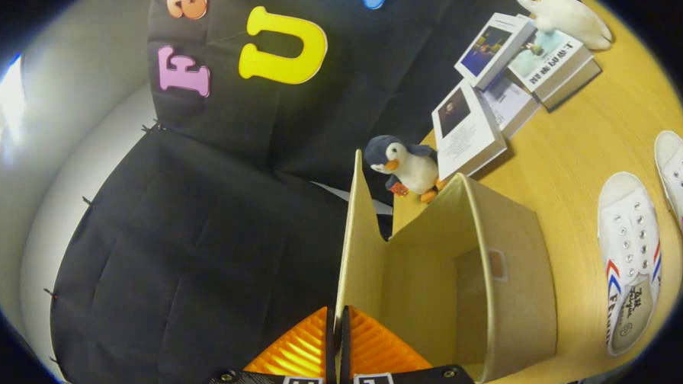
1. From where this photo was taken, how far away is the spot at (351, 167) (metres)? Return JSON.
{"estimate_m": 1.161}
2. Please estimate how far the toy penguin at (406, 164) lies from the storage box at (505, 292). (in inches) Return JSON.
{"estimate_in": 18.2}
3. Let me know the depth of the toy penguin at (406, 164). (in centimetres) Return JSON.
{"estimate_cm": 59.6}
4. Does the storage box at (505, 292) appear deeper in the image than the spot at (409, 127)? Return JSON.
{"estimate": false}
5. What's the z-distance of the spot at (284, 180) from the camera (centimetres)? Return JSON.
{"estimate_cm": 120.2}
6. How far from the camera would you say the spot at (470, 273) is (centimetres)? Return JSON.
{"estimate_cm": 38.0}
